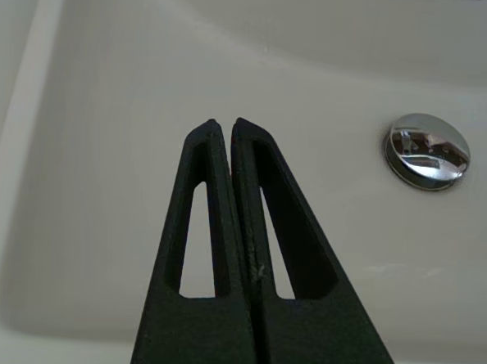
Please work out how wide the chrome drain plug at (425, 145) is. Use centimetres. 6.8
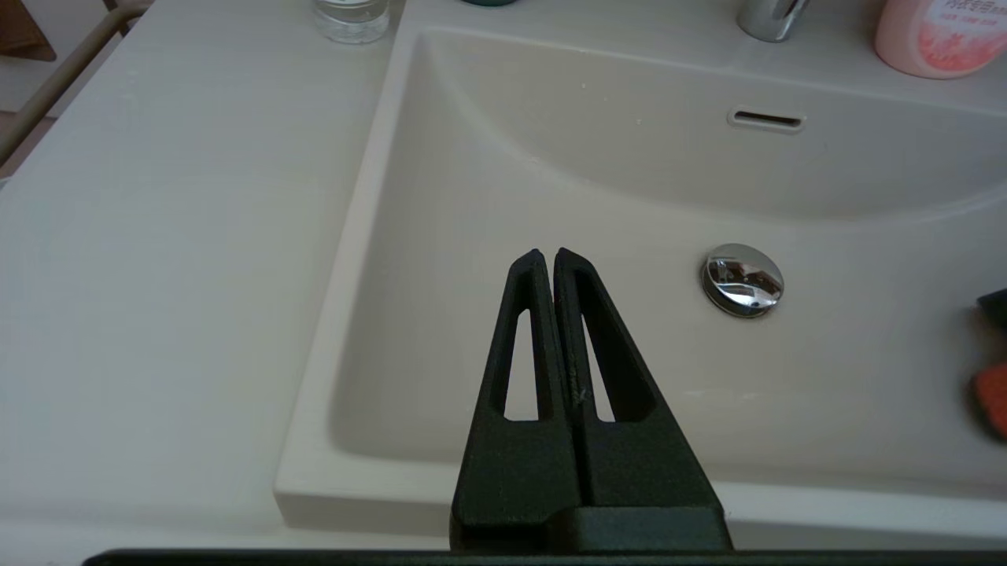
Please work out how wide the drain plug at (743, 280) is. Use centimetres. 6.8
